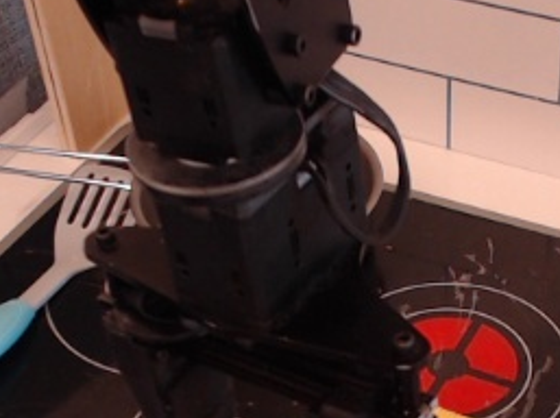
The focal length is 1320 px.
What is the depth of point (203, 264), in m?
0.31
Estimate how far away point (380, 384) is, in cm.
31.6
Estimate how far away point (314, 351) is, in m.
0.31
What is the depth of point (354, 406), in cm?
31.5
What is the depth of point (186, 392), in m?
0.37
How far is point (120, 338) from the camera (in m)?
0.34
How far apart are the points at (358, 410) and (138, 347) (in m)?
0.07
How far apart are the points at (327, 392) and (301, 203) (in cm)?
4.7
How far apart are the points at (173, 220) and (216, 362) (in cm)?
5.2
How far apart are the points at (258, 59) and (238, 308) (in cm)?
6.2
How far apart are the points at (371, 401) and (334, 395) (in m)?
0.01
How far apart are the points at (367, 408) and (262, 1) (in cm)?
10.0
